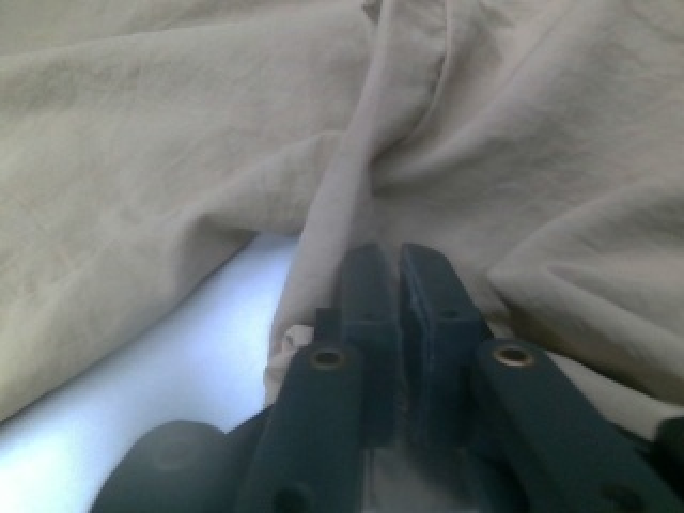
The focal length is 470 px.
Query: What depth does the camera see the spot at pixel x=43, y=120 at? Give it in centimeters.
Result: approx. 14.7 centimeters
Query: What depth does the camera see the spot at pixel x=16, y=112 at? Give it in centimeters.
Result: approx. 14.9 centimeters
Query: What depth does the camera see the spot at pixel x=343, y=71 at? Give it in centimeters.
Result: approx. 14.1 centimeters
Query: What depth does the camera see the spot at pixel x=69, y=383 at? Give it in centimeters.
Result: approx. 9.8 centimeters
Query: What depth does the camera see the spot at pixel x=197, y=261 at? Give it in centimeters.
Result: approx. 11.3 centimeters
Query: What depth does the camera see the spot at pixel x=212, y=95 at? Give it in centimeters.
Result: approx. 14.6 centimeters
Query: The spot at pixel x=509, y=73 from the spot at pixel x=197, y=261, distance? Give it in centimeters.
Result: approx. 10.5 centimeters
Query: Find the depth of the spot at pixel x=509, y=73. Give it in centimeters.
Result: approx. 13.7 centimeters
